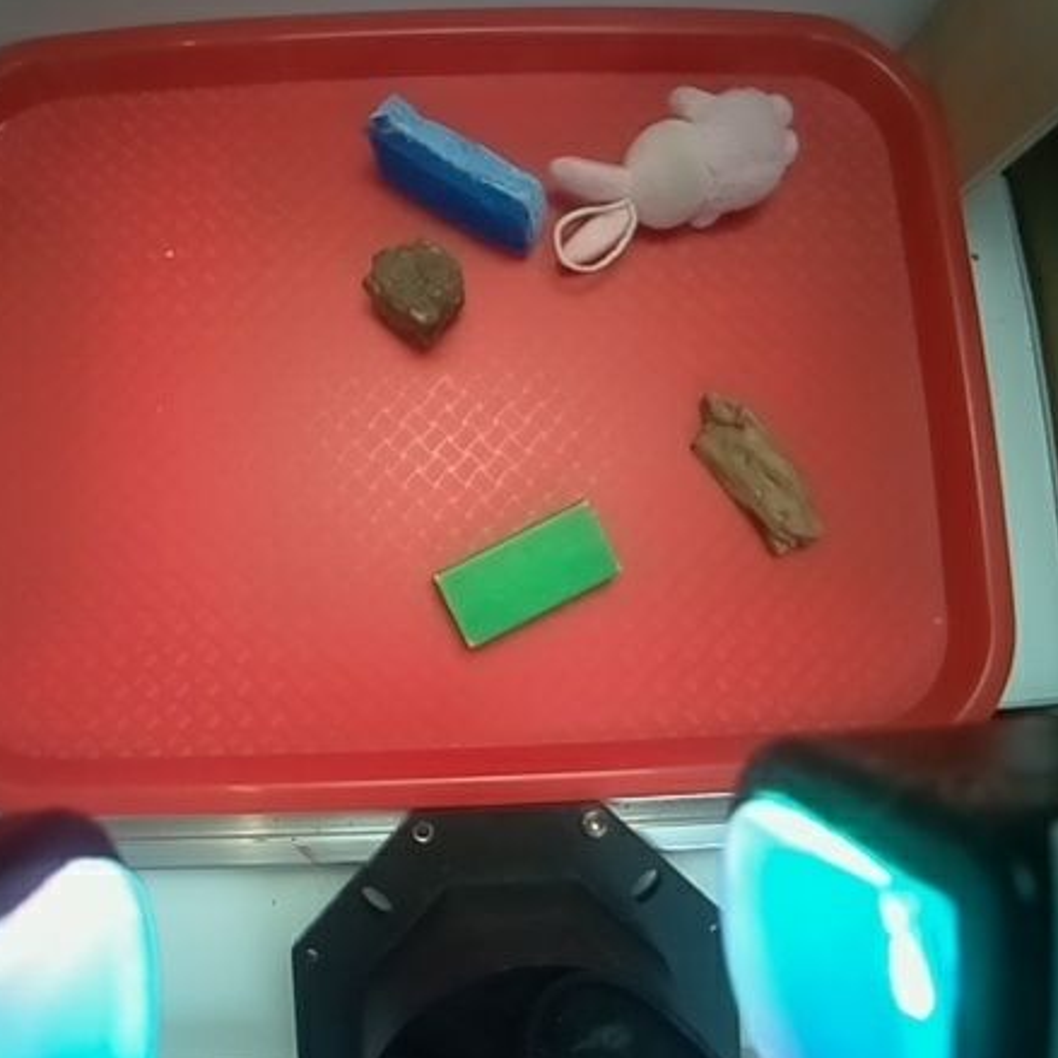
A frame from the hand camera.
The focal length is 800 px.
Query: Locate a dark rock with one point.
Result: (415, 292)
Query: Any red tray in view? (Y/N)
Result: Y
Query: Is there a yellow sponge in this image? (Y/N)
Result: N
